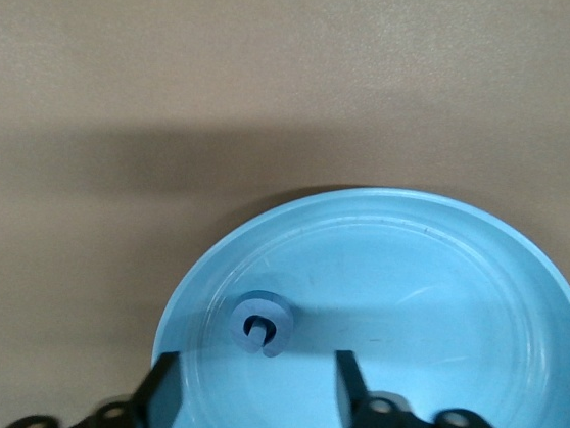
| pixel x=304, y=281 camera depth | 18.6 centimeters |
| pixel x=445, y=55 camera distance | 16.2 centimeters |
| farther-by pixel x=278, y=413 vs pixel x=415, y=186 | 3.1 centimeters |
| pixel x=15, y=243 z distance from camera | 19.3 centimeters |
